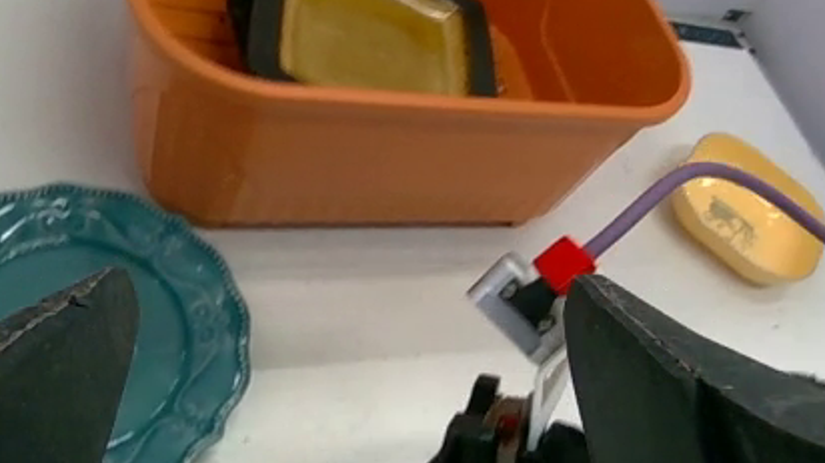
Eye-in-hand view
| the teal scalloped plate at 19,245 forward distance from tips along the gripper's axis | 19.6 cm |
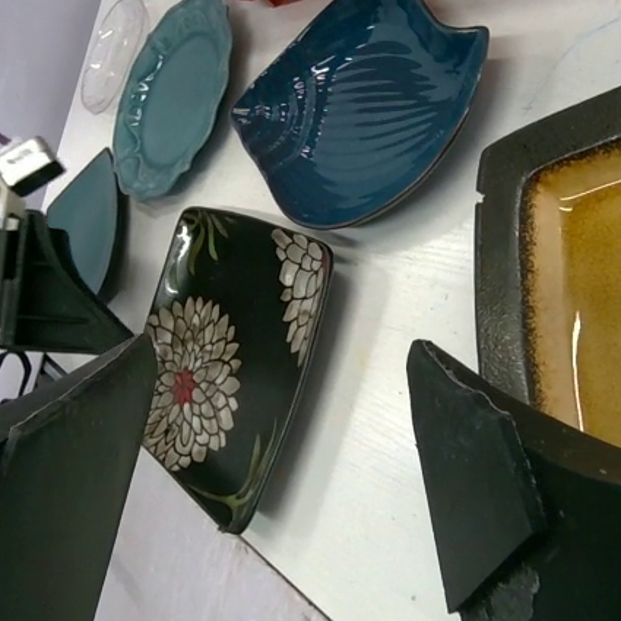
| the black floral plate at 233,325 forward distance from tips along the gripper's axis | 16.0 cm |
